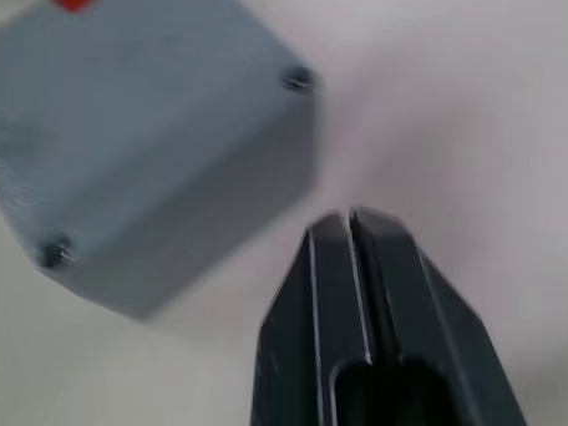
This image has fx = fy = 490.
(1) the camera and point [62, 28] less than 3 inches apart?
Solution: no
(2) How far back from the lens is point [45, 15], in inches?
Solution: 4.6 inches
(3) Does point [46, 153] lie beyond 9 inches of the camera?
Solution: no
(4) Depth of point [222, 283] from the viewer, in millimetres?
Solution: 139 millimetres
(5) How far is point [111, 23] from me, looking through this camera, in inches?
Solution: 4.5 inches
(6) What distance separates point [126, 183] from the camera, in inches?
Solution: 4.0 inches
